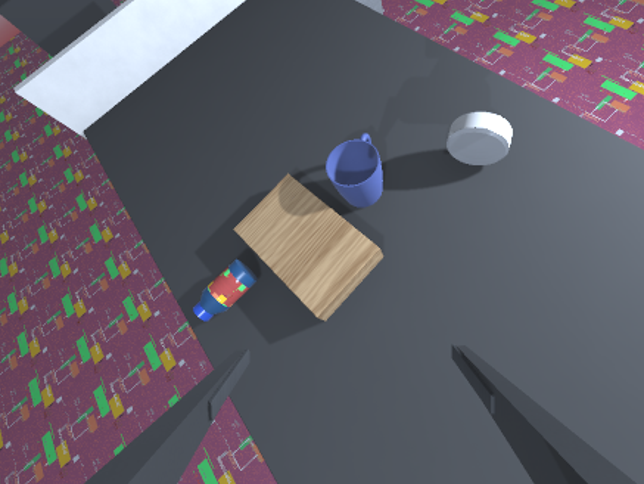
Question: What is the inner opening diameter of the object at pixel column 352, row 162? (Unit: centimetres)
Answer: 7.5

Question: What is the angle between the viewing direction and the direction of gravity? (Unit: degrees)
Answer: 28

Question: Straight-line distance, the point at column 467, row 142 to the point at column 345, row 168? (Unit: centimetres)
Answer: 18.6

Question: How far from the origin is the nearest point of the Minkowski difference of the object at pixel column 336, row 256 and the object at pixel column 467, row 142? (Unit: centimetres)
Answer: 18.1

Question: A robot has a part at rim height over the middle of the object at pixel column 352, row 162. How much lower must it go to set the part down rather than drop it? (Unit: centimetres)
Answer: 7.5

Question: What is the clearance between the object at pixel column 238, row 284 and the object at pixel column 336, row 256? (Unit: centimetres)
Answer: 2.9

